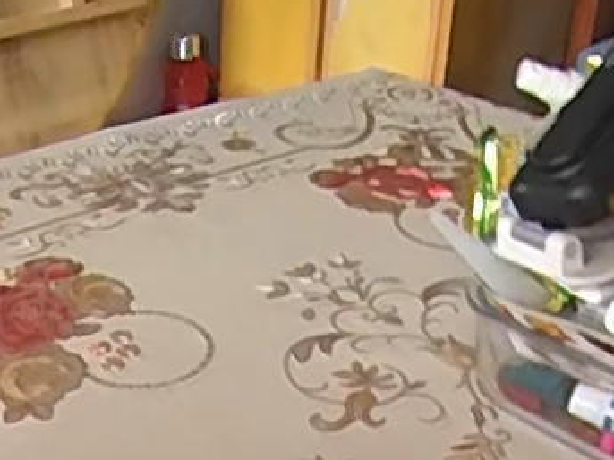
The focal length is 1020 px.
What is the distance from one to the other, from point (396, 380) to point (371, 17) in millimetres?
1300

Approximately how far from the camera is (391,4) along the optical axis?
5.769ft

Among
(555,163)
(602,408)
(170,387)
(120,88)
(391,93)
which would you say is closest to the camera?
(555,163)

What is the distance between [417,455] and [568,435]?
7.5 cm

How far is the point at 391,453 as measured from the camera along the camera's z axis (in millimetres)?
525

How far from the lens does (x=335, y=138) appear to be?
36.21 inches

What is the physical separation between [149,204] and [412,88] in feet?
1.223

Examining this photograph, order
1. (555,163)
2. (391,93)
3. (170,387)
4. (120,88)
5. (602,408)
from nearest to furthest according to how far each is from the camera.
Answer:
(555,163) → (602,408) → (170,387) → (391,93) → (120,88)

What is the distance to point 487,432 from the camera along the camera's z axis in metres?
0.545

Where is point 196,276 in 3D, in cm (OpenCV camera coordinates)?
(-7.3, 3.1, 67.1)

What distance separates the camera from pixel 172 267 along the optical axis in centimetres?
68.1

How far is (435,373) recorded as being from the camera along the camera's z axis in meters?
0.591

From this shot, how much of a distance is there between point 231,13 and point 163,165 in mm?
1279

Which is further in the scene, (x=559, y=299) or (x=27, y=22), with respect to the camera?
(x=27, y=22)

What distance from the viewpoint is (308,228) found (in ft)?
2.448

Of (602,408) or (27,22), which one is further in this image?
(27,22)

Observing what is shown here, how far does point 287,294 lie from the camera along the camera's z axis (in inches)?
26.21

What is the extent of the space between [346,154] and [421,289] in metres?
0.238

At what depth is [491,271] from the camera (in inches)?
20.32

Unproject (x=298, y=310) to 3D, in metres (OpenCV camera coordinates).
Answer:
(-0.006, 0.051, 0.649)

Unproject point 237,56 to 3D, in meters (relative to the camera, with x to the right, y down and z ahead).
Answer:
(-0.134, -0.335, 1.967)

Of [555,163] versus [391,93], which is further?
[391,93]

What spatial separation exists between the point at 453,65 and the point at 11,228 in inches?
48.60
